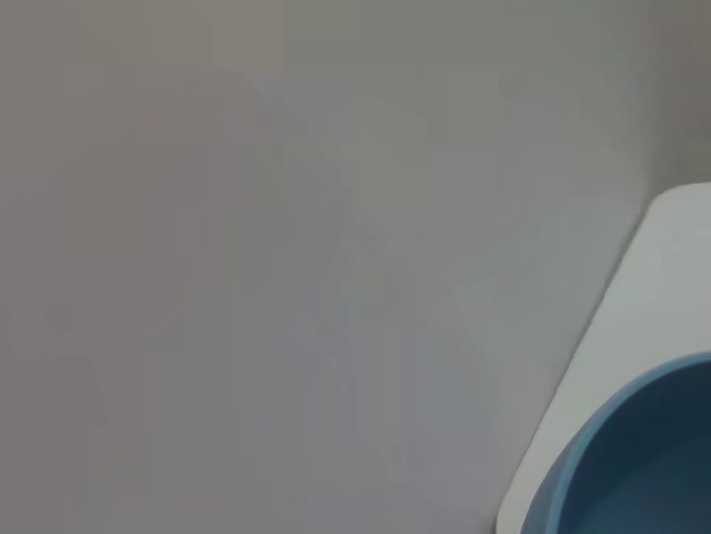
Comparing the point at 270,138 with the point at 80,229, the object at greater depth is the point at 270,138.
Of the point at 52,456 and the point at 192,208, the one with the larger depth is the point at 192,208.
Between the point at 352,165 and the point at 176,135, the object deeper in the scene is the point at 352,165.
